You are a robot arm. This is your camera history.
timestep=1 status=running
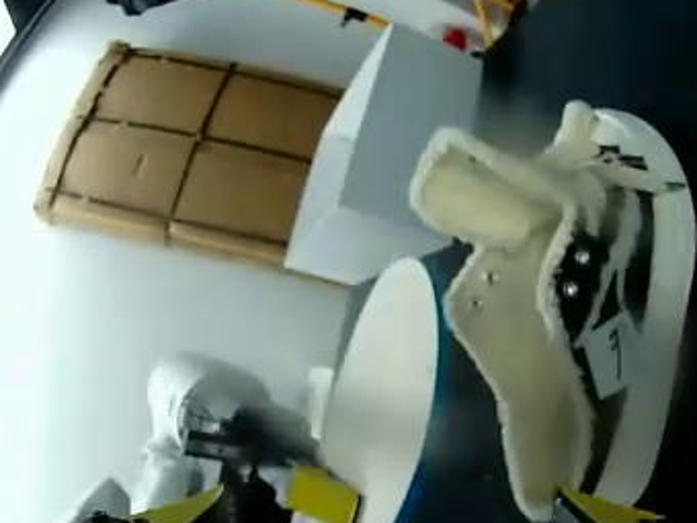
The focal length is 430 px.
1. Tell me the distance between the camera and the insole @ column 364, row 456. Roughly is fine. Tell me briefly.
Roughly 0.2 m.
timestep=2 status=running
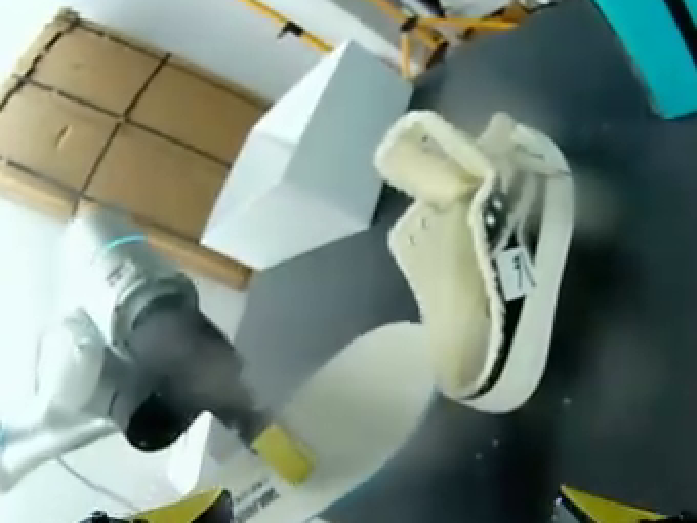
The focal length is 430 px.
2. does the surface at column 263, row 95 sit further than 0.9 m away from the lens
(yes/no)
Yes.
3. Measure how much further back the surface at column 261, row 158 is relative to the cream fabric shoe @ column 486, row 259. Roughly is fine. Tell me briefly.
Just about 0.7 m.
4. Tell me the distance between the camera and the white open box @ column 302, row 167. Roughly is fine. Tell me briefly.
0.5 m.
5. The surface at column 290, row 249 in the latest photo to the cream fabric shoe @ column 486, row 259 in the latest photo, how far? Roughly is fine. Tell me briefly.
I'd say 0.5 m.
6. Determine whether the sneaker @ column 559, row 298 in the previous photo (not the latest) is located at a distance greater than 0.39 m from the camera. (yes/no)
No.
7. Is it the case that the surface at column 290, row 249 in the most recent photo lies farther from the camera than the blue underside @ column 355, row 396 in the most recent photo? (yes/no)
Yes.
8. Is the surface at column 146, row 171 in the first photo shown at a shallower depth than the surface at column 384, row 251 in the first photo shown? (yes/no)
No.
